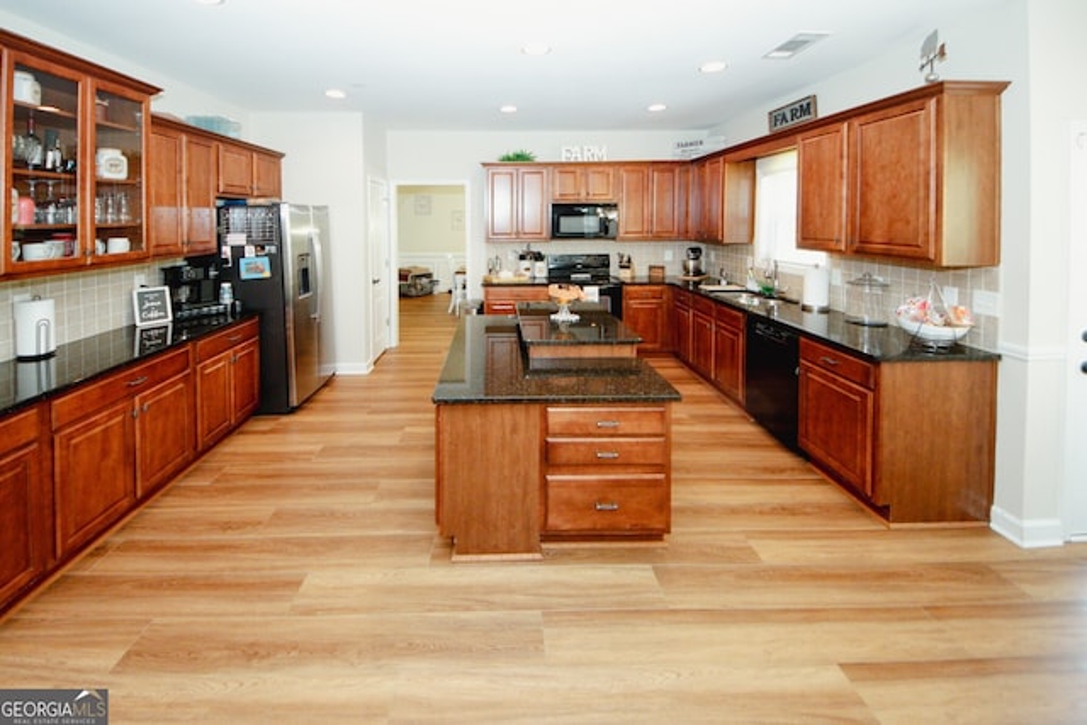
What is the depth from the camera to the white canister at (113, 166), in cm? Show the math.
Edges: (95, 164), (128, 164)
True size across the line of sight ≈ 17.2 cm
Size in pixels = 128 - 95 = 33 px
Focal length ≈ 800 px
Distance from the camera = focal length × true size / size in pixels = 800 × 17.2 / 33 = 417.0 cm
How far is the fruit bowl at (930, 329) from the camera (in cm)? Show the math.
Edges: (897, 321), (970, 330)
True size across the line of sight ≈ 37.6 cm
Size in pixels = √((970 - 897)² + (330 - 321)²) = 74 px
Distance from the camera = focal length × true size / size in pixels = 800 × 37.6 / 74 = 406.5 cm
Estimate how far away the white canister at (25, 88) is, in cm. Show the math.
Edges: (27, 71), (27, 104)
True size across the line of sight ≈ 14.1 cm
Size in pixels = 104 - 71 = 33 px
Distance from the camera = focal length × true size / size in pixels = 800 × 14.1 / 33 = 341.8 cm
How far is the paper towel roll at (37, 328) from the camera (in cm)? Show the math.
Edges: (34, 297), (34, 359)
True size across the line of sight ≈ 30.1 cm
Size in pixels = 359 - 297 = 62 px
Distance from the camera = focal length × true size / size in pixels = 800 × 30.1 / 62 = 388.4 cm
